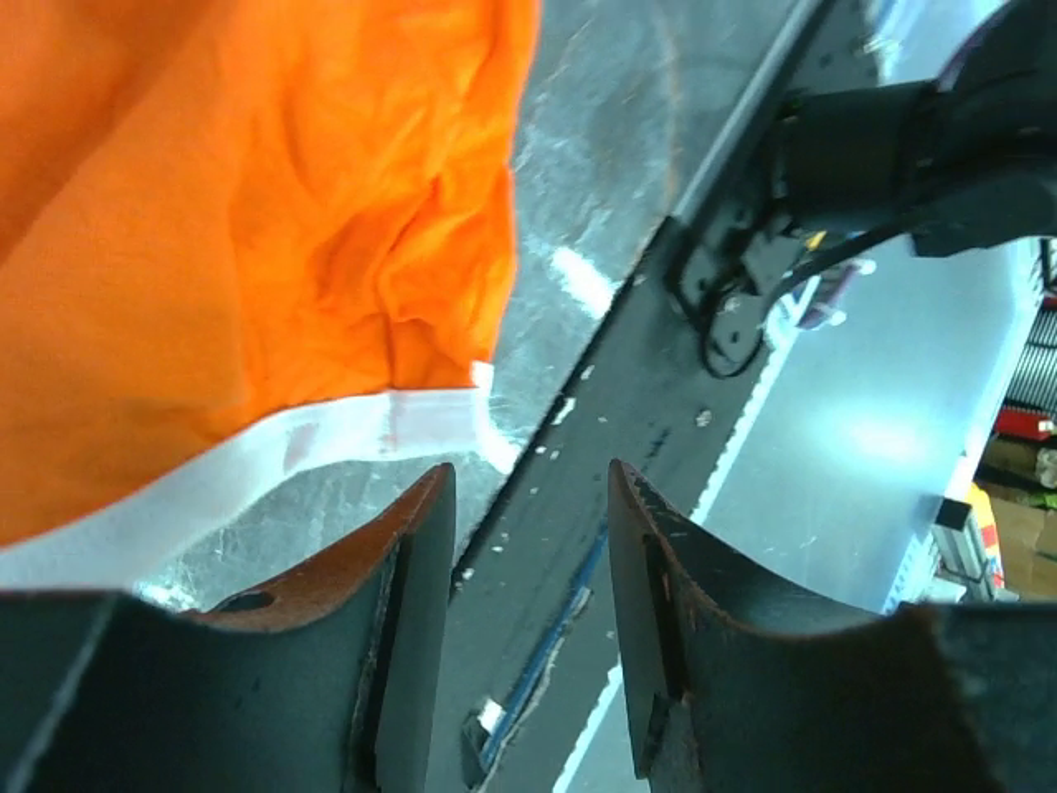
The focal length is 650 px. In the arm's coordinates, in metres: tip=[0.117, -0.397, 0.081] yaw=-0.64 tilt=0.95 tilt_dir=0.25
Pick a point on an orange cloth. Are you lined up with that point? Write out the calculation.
Orange cloth: pixel (258, 197)
Spot straight below the gripper: (425, 441)
Gap right in the picture ≈ -0.042 m
Gap up in the picture ≈ 0.063 m
Picture right, in the arm's axes = (cos(yaw), sin(yaw)) = (cos(-0.64), sin(-0.64)) = (0.802, -0.597)
Picture up, in the arm's axes = (-sin(yaw), cos(yaw)) = (0.597, 0.802)
Move = gap right * picture right + gap up * picture up = -0.042 * (0.802, -0.597) + 0.063 * (0.597, 0.802) = (0.004, 0.076) m
Goal = tip + move = (0.117, -0.397) + (0.004, 0.076) = (0.121, -0.321) m
Length of the move = sqrt(0.004^2 + 0.076^2) = 0.076 m
Lined up (within 0.02 m)? 0.076 >= 0.02, so no
